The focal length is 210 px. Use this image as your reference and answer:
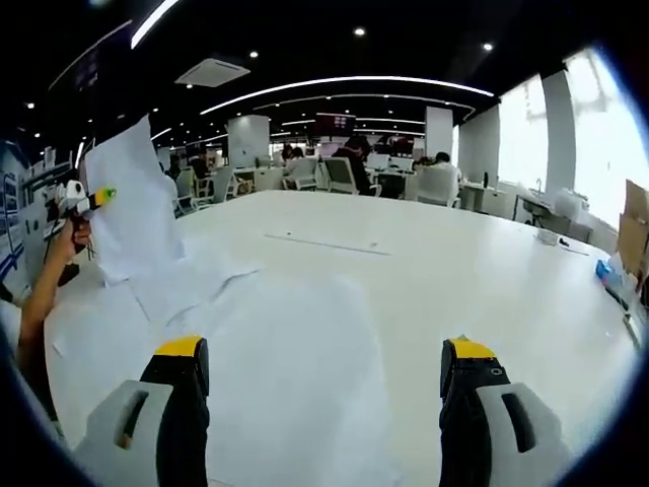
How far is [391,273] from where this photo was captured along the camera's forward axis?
340 mm

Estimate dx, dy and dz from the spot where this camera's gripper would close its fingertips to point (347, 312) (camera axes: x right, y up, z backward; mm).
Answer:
(17, -27, -126)

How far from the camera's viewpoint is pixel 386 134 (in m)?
5.073

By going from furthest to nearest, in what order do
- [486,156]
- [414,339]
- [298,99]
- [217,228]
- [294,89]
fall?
[298,99] → [294,89] → [486,156] → [217,228] → [414,339]

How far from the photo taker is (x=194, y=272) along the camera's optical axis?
329mm

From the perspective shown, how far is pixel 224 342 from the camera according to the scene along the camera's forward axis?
0.649 feet

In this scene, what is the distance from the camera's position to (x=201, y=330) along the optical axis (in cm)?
21.0

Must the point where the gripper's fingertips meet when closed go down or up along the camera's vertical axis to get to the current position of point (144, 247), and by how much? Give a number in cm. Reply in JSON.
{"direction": "up", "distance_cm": 5.4}

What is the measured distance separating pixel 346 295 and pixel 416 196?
2.541m

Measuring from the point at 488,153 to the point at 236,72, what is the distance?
521.8cm

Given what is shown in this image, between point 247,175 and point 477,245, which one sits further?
point 247,175

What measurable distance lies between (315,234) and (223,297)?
0.277 meters

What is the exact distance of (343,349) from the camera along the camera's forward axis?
20.0cm

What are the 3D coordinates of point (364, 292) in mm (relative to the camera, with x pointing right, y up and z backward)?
(56, -65, -291)

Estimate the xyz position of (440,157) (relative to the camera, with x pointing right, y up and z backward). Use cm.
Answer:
(156.4, 119.9, -239.7)

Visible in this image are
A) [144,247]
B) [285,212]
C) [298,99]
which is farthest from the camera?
[298,99]

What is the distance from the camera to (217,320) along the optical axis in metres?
0.229

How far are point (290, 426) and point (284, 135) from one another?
5916mm

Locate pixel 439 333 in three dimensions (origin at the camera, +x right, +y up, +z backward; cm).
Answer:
(13.4, -10.2, -20.9)

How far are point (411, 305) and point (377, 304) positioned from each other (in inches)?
1.82

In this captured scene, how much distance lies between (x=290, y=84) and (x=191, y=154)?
270.1 cm

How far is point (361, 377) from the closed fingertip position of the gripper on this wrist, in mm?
78

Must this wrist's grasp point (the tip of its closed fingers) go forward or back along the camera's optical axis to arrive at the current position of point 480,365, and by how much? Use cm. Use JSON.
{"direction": "back", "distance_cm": 6.3}

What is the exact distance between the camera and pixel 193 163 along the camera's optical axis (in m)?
3.672

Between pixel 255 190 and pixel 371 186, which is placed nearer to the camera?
pixel 371 186

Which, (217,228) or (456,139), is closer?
(217,228)

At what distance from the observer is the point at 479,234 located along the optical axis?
522 millimetres
